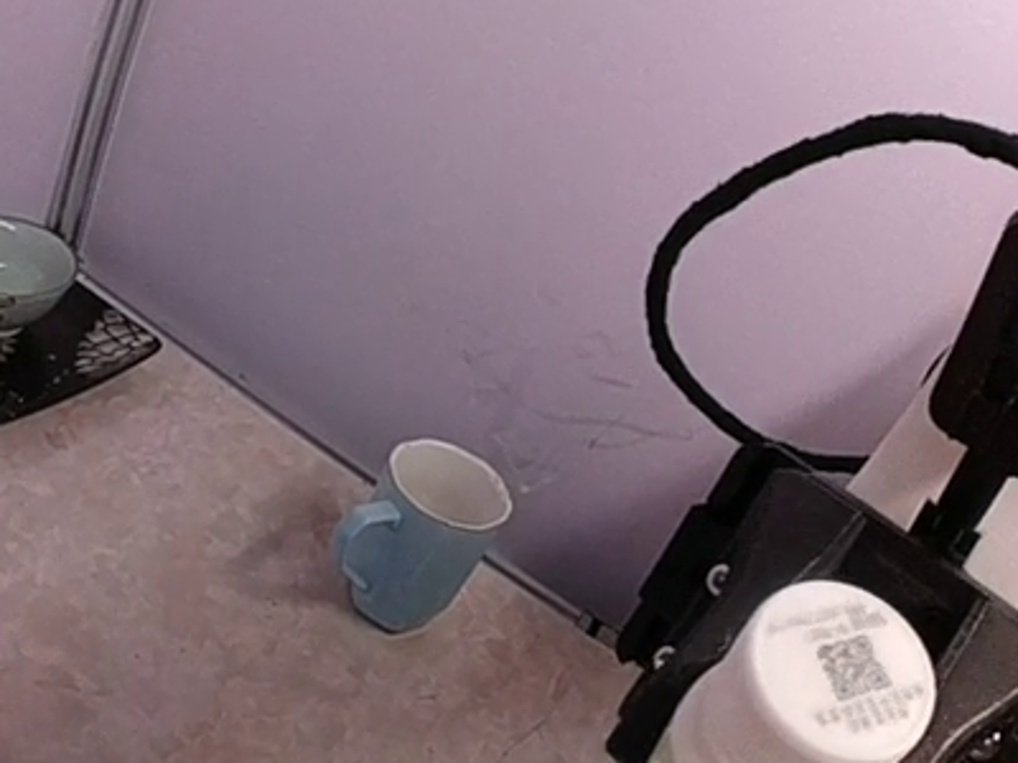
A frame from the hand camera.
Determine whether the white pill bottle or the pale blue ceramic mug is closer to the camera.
the white pill bottle
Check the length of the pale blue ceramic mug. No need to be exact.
~0.13 m
